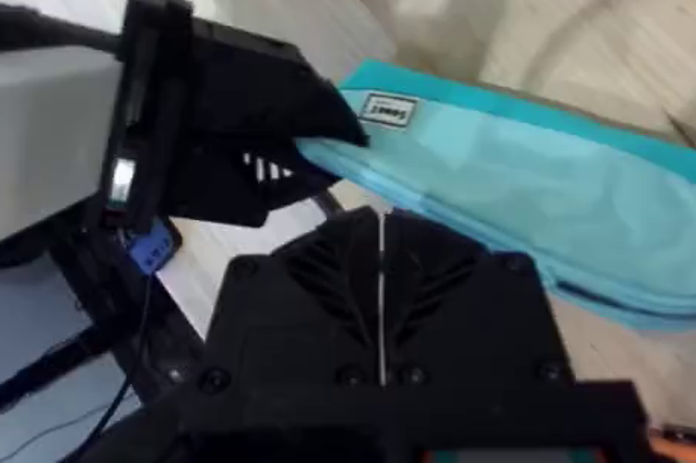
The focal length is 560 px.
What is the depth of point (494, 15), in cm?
30.5
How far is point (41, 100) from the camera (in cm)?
17.1
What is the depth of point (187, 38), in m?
0.224
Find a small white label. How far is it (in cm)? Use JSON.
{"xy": [388, 108], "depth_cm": 30.1}
